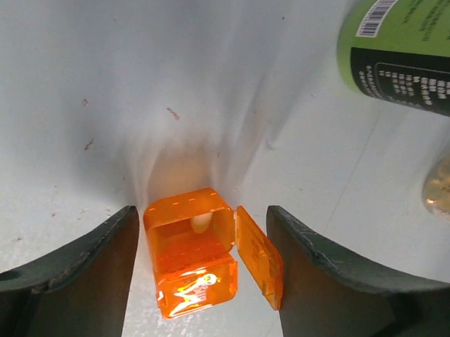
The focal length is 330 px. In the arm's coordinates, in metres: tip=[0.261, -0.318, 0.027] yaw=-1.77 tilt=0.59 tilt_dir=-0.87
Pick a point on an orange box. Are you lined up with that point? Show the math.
Orange box: pixel (194, 227)
Spot straight below the gripper: (201, 216)
Error right in the image: about -0.003 m
Error up in the image: about -0.006 m
Image right, in the arm's axes = (cos(yaw), sin(yaw)) = (cos(-1.77), sin(-1.77)) = (-0.198, -0.980)
Image up, in the arm's axes = (-sin(yaw), cos(yaw)) = (0.980, -0.198)
Move = error right * image right + error up * image up = -0.003 * (-0.198, -0.980) + (-0.006) * (0.980, -0.198) = (-0.005, 0.004) m
Goal = tip + move = (0.261, -0.318) + (-0.005, 0.004) = (0.256, -0.314) m
Distance to move = sqrt((-0.005)^2 + 0.004^2) = 0.006 m
Lined up (within 0.02 m)? 0.006 < 0.02, so yes
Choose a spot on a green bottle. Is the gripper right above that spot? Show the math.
Green bottle: pixel (433, 48)
Spot straight below the gripper: (201, 216)
Error right in the image: about 0.075 m
Error up in the image: about 0.071 m
Image right, in the arm's axes = (cos(yaw), sin(yaw)) = (cos(-1.77), sin(-1.77)) = (-0.198, -0.980)
Image up, in the arm's axes = (-sin(yaw), cos(yaw)) = (0.980, -0.198)
Move = error right * image right + error up * image up = 0.075 * (-0.198, -0.980) + 0.071 * (0.980, -0.198) = (0.055, -0.088) m
Goal = tip + move = (0.261, -0.318) + (0.055, -0.088) = (0.316, -0.406) m
Distance to move = sqrt(0.055^2 + (-0.088)^2) = 0.104 m
Lined up (within 0.02 m)? 0.104 >= 0.02, so no
